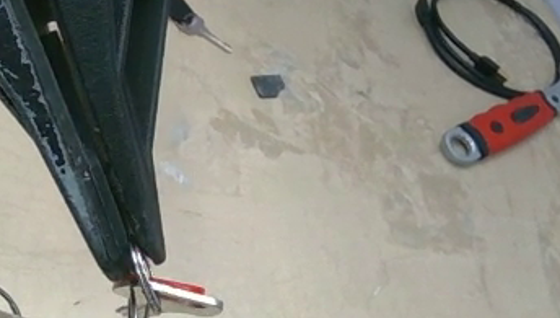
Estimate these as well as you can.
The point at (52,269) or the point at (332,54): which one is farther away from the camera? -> The point at (332,54) is deeper.
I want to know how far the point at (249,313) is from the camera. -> 450 millimetres.
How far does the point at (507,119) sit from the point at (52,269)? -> Around 409 millimetres, point to point.
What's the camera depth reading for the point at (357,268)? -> I'd say 506 millimetres.
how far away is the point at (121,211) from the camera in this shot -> The point at (121,211) sits about 142 millimetres away.
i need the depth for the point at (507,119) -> About 643 millimetres.
